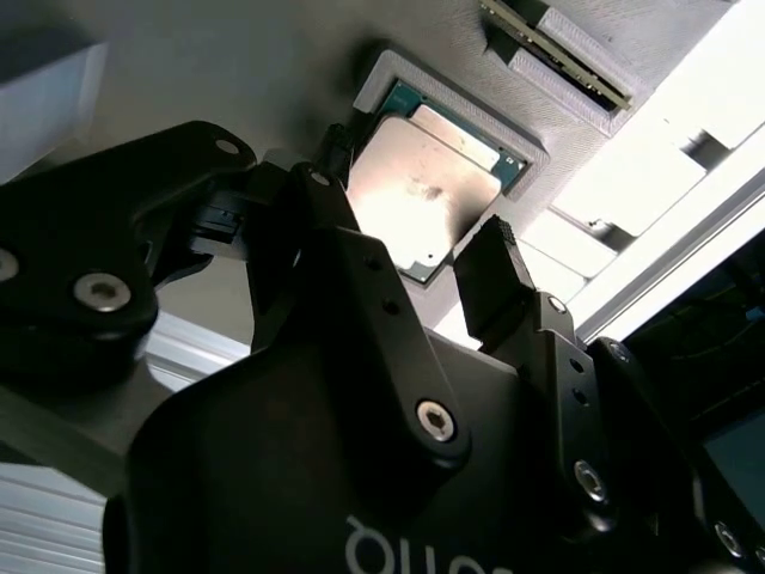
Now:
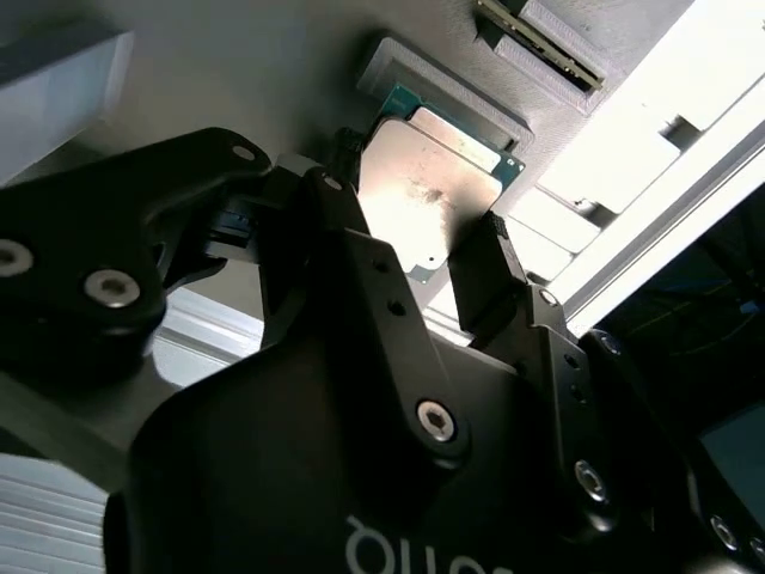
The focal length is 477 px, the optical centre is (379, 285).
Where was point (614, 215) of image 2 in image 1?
[632, 238]
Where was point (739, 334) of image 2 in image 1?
[743, 338]
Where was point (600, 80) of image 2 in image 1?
[627, 99]
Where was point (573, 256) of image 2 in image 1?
[586, 280]
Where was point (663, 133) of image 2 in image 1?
[686, 150]
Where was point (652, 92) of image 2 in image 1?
[677, 107]
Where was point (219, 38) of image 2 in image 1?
[202, 50]
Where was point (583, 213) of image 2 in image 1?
[598, 235]
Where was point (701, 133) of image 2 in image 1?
[729, 151]
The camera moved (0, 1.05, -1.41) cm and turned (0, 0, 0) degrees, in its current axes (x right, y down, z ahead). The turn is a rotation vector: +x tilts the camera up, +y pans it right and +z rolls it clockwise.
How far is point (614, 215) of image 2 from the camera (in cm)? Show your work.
Same point in image 1: (632, 238)
Lens distortion: small
Without the rotation = (632, 238) rotated by (0, 0, 0) degrees = (632, 238)
Parallax in y = 238 - 215 = 23 px
Pixels from centre = 238 - 285 = -47 px
Depth = (focal length * move down - pixels from centre * move ahead) / parallax = (477 * 1.05 - (-47) * (-1.41)) / 23 = (500.85 - 66.27) / 23 = 434.58 / 23 = 18.9 cm
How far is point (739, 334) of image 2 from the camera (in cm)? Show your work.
Same point in image 1: (743, 338)
Lens distortion: small
Without the rotation = (743, 338) rotated by (0, 0, 0) degrees = (743, 338)
Parallax in x = 743 - 739 = 4 px, too small to triangulate
Estimated depth ≈ 131.5 cm
